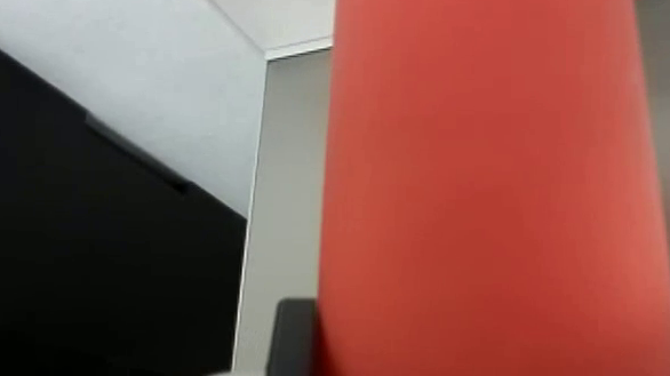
Find the cup. Give the pixel, then the depth in cm.
(493, 158), 14 cm
What distance separates the spot at (433, 224) from the camera? Roughly is fine.
14 cm
From where the camera is, is the spot at (638, 249) the more distant one compared to the spot at (274, 242)? (Y/N)
N
